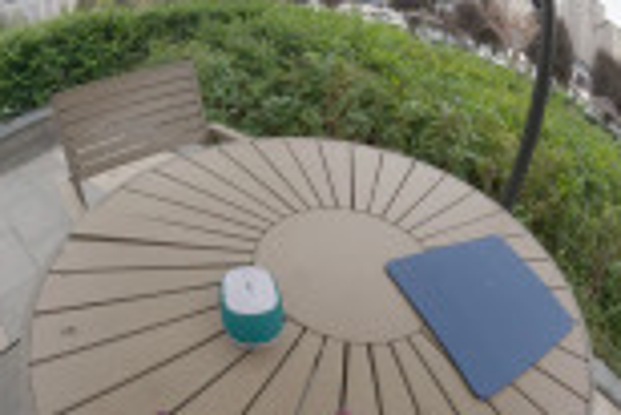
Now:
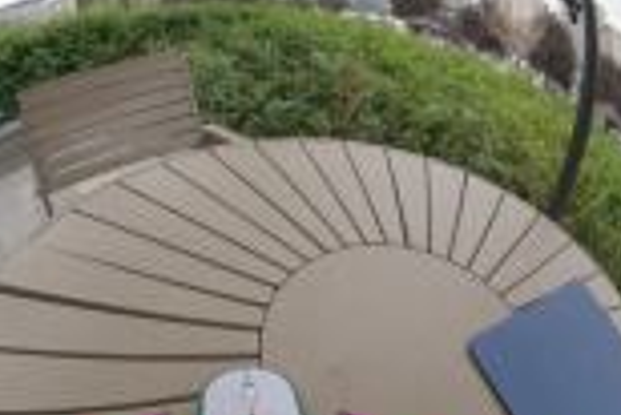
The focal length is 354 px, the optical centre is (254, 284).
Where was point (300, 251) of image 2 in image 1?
[280, 212]
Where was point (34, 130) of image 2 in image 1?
[66, 128]
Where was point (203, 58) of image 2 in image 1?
[204, 58]
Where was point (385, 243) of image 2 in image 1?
[336, 207]
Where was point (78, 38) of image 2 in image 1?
[83, 37]
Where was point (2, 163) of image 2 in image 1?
[13, 156]
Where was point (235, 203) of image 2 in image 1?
[238, 183]
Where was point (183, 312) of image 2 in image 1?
[208, 244]
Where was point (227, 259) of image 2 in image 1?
[233, 217]
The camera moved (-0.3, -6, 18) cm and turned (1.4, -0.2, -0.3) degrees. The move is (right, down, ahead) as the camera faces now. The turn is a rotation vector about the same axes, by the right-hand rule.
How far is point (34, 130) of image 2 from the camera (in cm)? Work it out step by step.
Same point in image 1: (66, 128)
Lens distortion: too large to triangulate
Depth: about 65.9 cm
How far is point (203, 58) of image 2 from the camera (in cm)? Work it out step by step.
Same point in image 1: (204, 58)
Lens distortion: too large to triangulate
Depth: about 190.7 cm
